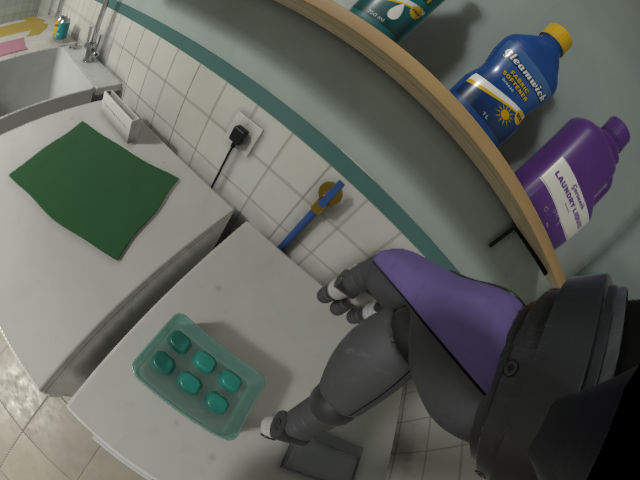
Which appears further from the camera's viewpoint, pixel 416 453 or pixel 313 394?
pixel 416 453

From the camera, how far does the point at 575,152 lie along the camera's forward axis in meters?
0.20

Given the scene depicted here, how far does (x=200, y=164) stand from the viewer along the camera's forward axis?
1.990ft

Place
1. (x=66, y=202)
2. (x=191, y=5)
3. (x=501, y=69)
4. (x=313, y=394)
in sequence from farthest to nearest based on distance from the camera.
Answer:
1. (x=191, y=5)
2. (x=66, y=202)
3. (x=501, y=69)
4. (x=313, y=394)

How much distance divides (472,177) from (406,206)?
0.16m

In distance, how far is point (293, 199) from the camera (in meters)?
0.58

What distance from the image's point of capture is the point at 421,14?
0.21m

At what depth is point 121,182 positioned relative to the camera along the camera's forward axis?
396 millimetres

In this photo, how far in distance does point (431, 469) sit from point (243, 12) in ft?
3.87

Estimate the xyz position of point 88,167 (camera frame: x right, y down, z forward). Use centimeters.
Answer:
(-50.7, -15.9, 34.8)

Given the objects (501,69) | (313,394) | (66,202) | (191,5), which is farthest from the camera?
(191,5)

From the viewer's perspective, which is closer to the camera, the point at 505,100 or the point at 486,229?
the point at 505,100

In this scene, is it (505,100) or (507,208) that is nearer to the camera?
(505,100)

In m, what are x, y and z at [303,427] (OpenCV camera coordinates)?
(-0.007, 0.083, 0.086)

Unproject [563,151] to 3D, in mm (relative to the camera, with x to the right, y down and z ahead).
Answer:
(367, -133, 220)

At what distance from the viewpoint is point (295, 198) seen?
22.54 inches

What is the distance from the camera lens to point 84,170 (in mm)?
338

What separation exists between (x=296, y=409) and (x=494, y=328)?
0.297 ft

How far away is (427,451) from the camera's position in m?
0.43

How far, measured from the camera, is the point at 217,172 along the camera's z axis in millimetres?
603

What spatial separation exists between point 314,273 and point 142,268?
44.1 cm

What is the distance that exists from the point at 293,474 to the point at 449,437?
0.42 meters
